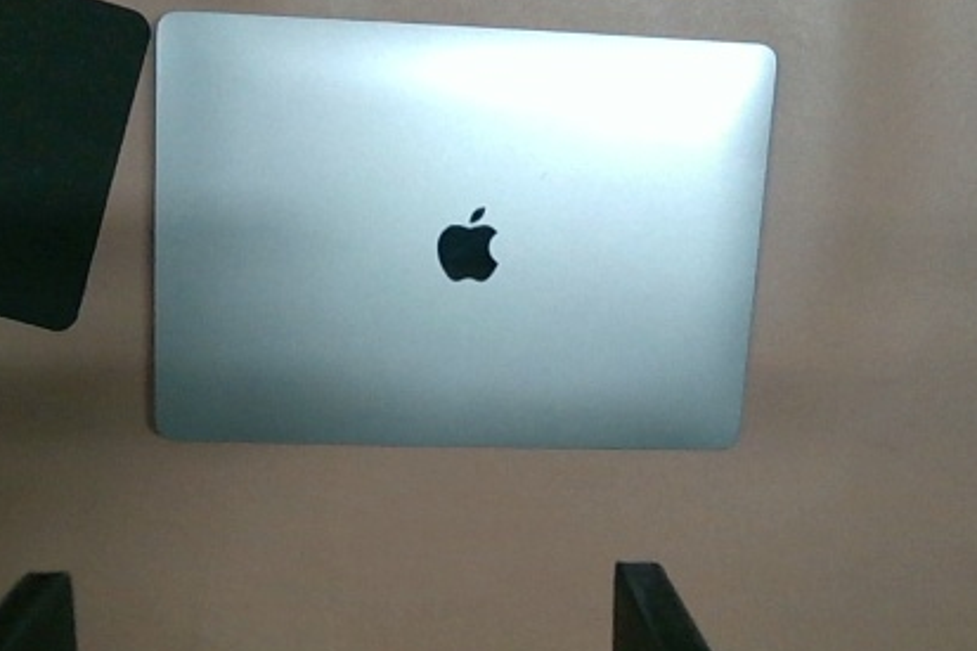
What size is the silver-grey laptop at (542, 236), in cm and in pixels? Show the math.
True size: about 30.4 cm
Edge pixels: (153, 224), (759, 244)
Apparent size = sqrt((759 - 153)^2 + (244 - 224)^2) = 606 px
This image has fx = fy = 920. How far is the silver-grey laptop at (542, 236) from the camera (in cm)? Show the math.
Distance from the camera = focal length * true size / apparent size = 920 * 30.4 / 606 = 46.2 cm
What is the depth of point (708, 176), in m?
0.461
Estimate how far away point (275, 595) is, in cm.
48.3
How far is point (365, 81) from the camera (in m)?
0.441
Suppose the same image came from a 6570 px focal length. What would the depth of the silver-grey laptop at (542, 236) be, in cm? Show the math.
Distance from the camera = focal length * true size / apparent size = 6570 * 30.4 / 606 = 329.6 cm
